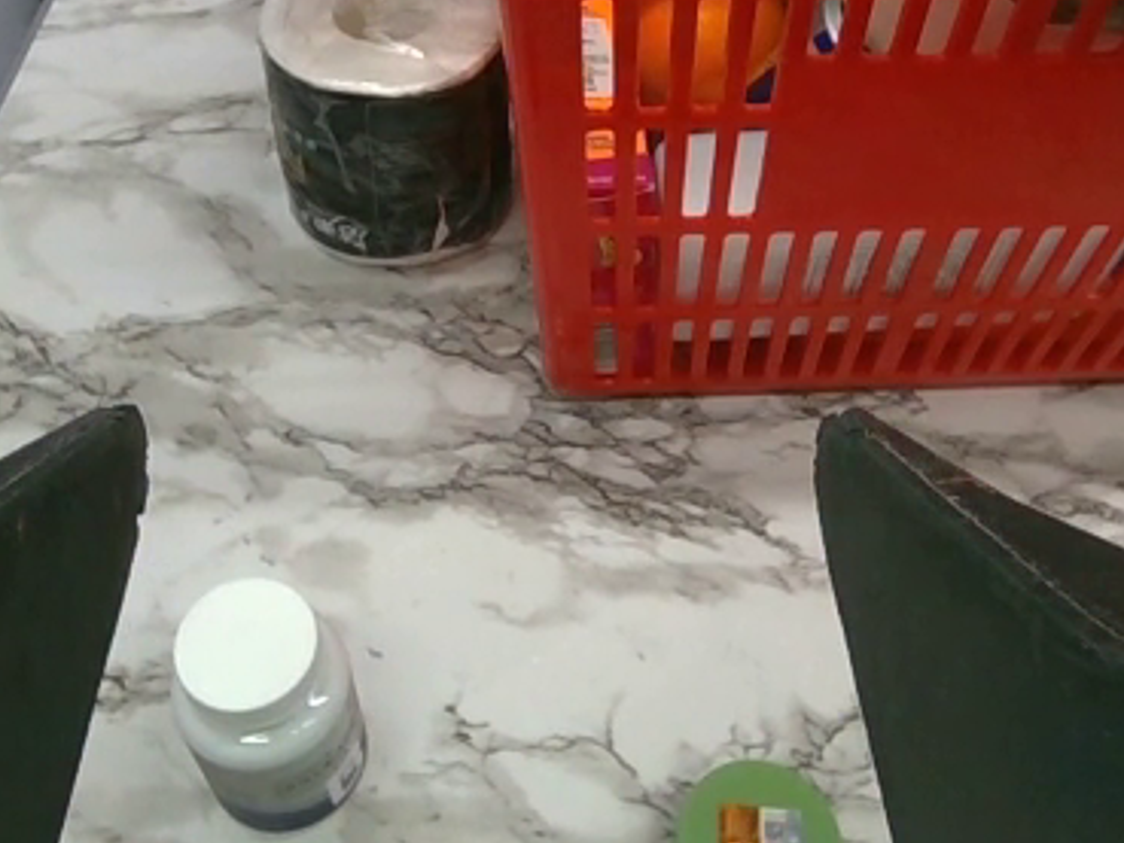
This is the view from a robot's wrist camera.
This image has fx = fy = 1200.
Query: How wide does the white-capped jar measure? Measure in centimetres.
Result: 4.7 cm
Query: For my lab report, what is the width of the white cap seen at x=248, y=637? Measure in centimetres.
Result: 3.8 cm
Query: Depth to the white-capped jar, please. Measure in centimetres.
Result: 30.9 cm
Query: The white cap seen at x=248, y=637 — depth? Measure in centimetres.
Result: 32.0 cm
